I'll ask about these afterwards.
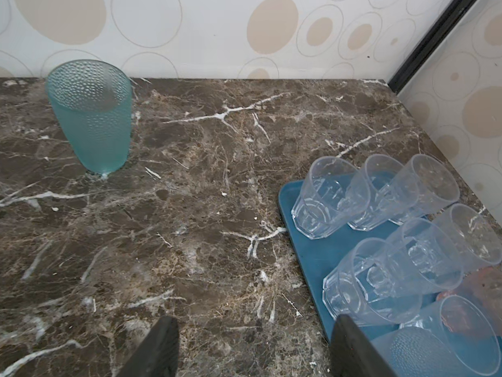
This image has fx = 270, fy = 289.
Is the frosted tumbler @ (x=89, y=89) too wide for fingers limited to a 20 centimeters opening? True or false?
false
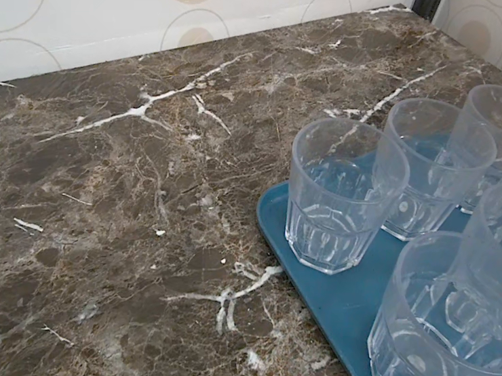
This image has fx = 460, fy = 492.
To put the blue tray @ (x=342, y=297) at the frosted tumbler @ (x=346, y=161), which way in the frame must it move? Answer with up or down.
up
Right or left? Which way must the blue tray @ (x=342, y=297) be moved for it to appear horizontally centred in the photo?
left
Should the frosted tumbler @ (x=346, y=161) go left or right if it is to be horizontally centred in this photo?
left
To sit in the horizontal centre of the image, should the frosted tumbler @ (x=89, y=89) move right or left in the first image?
right
